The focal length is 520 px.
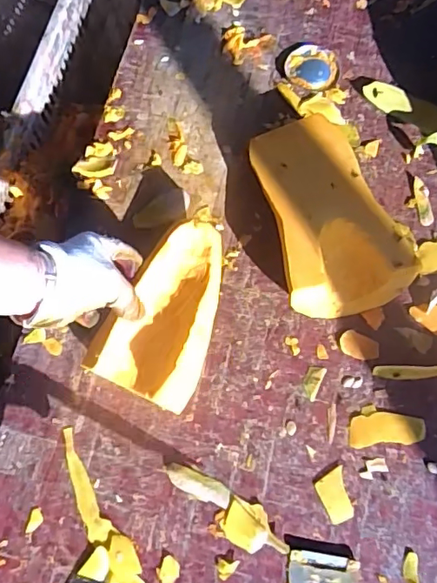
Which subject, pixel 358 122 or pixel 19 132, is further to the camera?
pixel 19 132

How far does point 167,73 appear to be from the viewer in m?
0.630

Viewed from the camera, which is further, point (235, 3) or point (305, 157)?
point (235, 3)

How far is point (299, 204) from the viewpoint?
0.494m

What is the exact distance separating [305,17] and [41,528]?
25.33 inches

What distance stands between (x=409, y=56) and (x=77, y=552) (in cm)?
64.2

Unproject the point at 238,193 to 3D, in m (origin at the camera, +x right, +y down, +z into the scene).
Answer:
(0.022, -0.107, 0.565)

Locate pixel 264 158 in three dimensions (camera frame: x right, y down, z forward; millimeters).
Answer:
(47, -135, 522)

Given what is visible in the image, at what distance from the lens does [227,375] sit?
1.669ft

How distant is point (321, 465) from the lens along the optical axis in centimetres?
48.0

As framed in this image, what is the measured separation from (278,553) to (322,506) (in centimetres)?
5.6

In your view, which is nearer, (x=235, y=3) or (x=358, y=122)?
(x=358, y=122)

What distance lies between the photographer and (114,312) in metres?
0.484

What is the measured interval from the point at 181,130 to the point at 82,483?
0.391 meters

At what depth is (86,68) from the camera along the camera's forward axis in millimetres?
848

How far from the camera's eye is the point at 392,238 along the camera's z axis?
0.470m

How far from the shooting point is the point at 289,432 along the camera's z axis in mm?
490

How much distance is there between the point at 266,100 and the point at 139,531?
1.583ft

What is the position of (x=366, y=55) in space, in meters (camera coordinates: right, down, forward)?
(0.181, -0.289, 0.625)

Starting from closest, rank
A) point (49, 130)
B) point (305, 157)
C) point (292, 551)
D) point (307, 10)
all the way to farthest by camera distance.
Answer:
1. point (292, 551)
2. point (305, 157)
3. point (307, 10)
4. point (49, 130)

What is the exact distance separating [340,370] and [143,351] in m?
0.190

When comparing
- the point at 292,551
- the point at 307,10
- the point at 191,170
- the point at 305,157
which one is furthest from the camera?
the point at 307,10

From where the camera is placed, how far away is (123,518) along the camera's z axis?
0.477 metres
